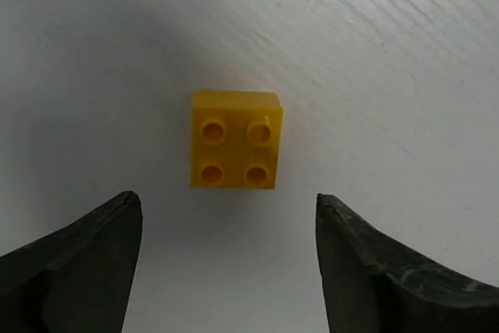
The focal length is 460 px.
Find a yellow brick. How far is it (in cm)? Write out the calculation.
Position in the image: (237, 124)
Edges: (235, 186), (237, 91)
Span in pixels = √((237 − 235)² + (186 − 91)²) = 95 px
Real span ≈ 3.4 cm
Distance = focal length × real span ÷ span in pixels = 460 × 3.4 ÷ 95 = 16.5 cm
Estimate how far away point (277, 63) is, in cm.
16.9
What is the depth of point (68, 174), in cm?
18.4
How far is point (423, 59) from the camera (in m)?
0.17
